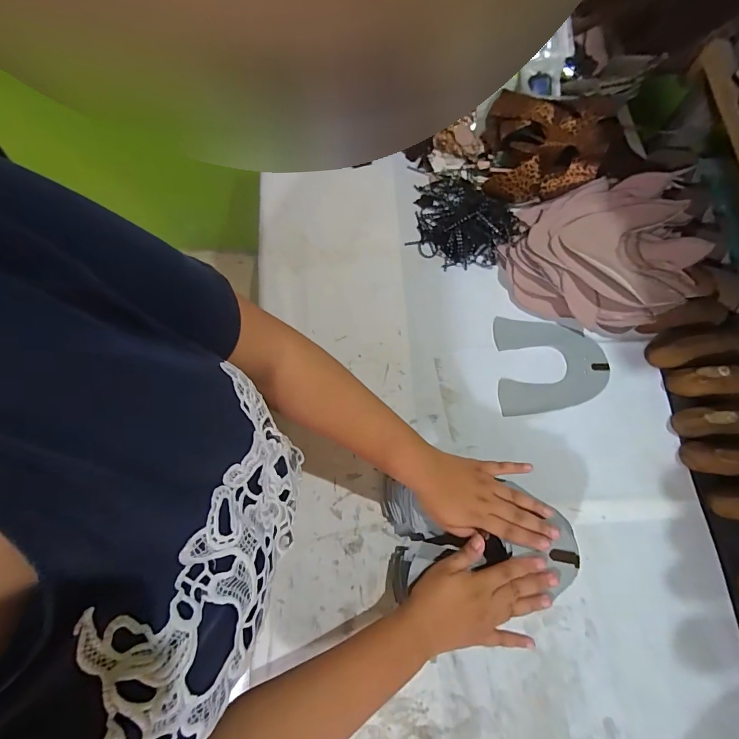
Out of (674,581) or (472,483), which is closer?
(472,483)

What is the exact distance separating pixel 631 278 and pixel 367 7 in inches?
20.54

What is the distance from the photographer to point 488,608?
14.42 inches

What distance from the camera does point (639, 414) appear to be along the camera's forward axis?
522 mm

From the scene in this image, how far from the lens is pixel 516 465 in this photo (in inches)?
16.40

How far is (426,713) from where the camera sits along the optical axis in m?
0.410

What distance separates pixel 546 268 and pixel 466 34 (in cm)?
38.7

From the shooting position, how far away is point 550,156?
576 mm

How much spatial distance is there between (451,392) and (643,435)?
0.887 ft

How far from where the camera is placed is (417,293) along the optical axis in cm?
57.5

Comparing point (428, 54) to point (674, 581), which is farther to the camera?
point (428, 54)

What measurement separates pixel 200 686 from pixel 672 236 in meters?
0.727

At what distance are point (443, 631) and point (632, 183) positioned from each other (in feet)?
2.172

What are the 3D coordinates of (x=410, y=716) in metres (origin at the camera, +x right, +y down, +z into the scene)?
(0.045, 0.384, 0.409)

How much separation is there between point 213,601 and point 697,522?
0.578m

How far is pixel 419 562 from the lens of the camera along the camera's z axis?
1.340ft

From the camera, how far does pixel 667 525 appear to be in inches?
18.69

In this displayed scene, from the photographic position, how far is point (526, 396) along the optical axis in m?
0.528

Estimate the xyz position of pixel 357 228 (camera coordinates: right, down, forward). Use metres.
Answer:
(-0.020, -0.235, 0.615)

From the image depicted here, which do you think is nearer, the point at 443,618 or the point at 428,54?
the point at 443,618

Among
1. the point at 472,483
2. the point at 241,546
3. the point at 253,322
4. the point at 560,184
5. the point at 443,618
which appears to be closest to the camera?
the point at 241,546

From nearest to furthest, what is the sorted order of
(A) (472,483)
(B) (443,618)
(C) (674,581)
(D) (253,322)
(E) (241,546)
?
(E) (241,546), (D) (253,322), (B) (443,618), (A) (472,483), (C) (674,581)

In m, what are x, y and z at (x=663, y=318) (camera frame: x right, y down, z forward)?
(0.423, -0.073, 0.532)
